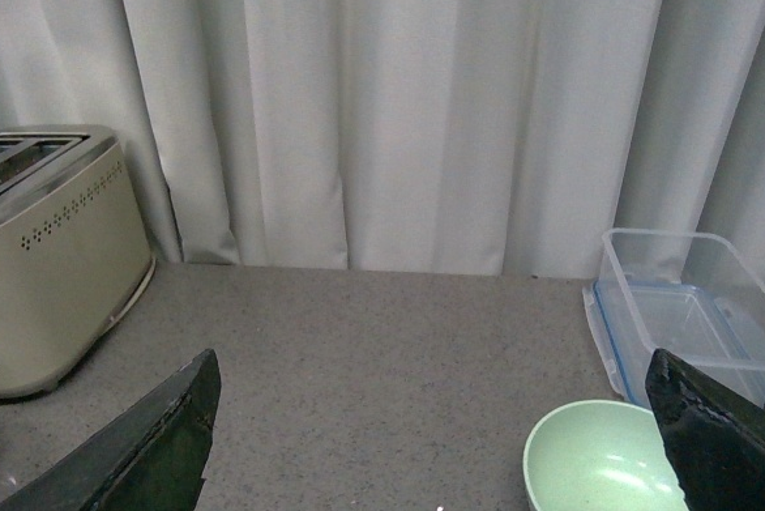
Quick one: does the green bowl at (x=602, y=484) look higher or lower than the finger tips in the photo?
Lower.
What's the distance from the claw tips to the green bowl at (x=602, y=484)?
~36.4 centimetres.
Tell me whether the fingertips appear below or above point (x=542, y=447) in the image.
Above.
